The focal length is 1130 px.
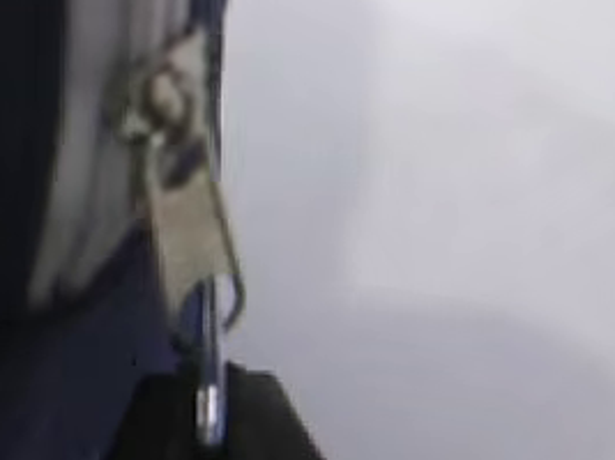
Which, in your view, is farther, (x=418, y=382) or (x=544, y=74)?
(x=544, y=74)

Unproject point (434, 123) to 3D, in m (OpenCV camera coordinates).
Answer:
(0.035, -0.030, 0.317)

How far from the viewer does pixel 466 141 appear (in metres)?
0.314

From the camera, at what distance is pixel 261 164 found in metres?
0.293

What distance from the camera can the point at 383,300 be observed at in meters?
0.267

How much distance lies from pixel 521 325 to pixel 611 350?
0.068 feet

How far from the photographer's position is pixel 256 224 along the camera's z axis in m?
0.277

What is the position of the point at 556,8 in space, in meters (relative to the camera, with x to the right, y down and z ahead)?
(0.079, -0.071, 0.370)

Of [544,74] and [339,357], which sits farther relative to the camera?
[544,74]

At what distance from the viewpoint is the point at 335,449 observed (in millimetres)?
235

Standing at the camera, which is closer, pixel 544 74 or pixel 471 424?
pixel 471 424

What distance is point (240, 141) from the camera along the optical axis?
0.298 metres

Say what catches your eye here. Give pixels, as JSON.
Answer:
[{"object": "slider", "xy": [176, 196]}]

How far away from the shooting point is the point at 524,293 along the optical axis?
10.92 inches

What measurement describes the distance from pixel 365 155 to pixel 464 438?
89mm

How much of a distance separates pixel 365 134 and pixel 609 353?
86 millimetres

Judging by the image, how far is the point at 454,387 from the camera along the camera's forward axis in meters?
0.253

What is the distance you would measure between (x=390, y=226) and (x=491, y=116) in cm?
5.8
